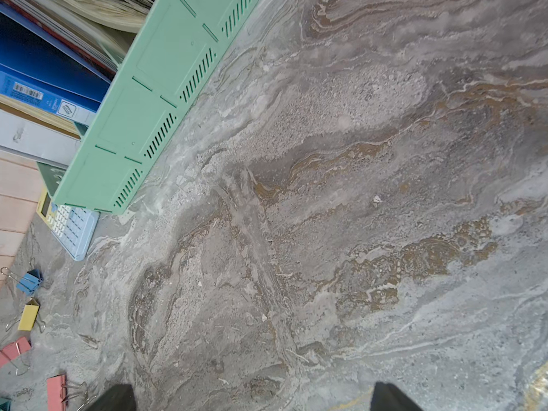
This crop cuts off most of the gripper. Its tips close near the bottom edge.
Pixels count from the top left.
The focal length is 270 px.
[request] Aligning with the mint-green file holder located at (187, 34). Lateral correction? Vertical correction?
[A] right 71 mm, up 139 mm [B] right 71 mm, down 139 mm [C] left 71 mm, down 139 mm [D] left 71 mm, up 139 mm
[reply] D
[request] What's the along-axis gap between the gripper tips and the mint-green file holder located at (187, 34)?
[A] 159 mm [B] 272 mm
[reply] B
